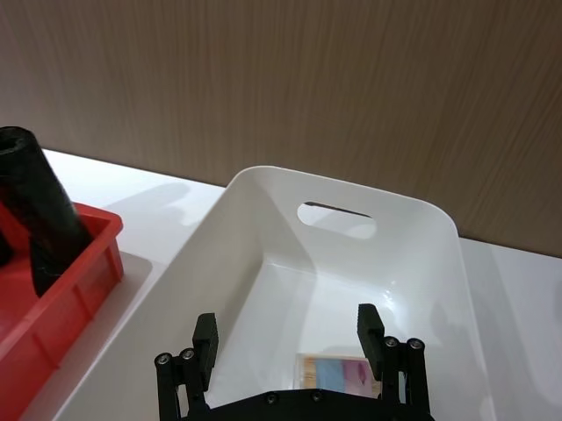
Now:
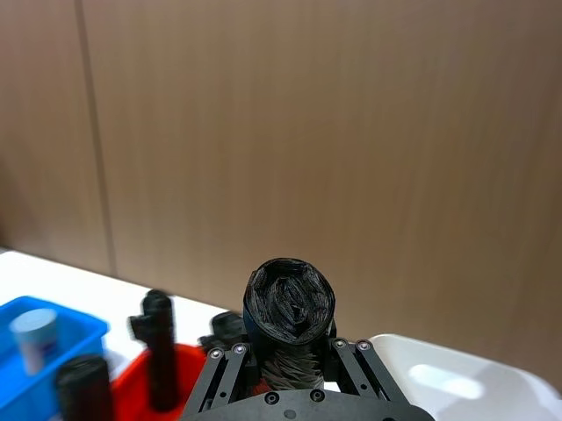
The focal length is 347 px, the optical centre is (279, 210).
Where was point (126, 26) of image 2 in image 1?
out of view
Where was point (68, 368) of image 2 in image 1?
out of view
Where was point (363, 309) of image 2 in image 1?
[259, 149]
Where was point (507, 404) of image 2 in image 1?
[399, 239]
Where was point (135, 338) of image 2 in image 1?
out of view
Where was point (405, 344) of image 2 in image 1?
[286, 176]
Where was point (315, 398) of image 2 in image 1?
on the gripper
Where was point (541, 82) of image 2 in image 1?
out of view
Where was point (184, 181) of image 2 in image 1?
out of view
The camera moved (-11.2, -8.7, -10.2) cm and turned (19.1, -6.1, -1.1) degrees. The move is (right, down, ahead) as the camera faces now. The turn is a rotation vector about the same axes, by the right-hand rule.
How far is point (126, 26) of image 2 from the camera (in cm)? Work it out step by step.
Same point in image 1: out of view, so can't triangulate
Estimated depth ≈ 53.9 cm
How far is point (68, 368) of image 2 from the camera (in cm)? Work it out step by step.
Same point in image 1: out of view, so can't triangulate
Estimated depth ≈ 29.1 cm
